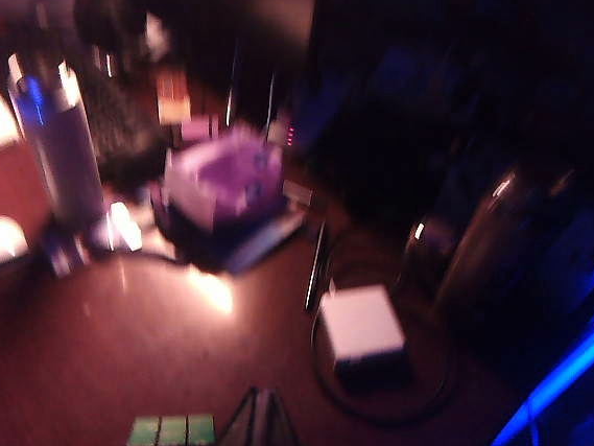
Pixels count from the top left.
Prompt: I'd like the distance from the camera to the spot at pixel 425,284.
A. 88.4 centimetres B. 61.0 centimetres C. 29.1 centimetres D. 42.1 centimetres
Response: B. 61.0 centimetres

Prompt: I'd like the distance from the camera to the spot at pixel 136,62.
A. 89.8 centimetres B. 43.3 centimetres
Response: A. 89.8 centimetres

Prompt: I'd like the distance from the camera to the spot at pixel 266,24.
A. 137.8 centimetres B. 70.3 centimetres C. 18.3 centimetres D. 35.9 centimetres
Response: B. 70.3 centimetres

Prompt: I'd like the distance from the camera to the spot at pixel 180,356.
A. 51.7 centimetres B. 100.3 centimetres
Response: A. 51.7 centimetres

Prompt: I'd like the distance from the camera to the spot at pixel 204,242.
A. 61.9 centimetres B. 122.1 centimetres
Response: A. 61.9 centimetres

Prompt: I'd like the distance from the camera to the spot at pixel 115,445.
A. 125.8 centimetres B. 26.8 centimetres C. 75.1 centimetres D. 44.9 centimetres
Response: D. 44.9 centimetres

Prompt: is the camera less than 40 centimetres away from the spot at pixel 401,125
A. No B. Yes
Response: A. No

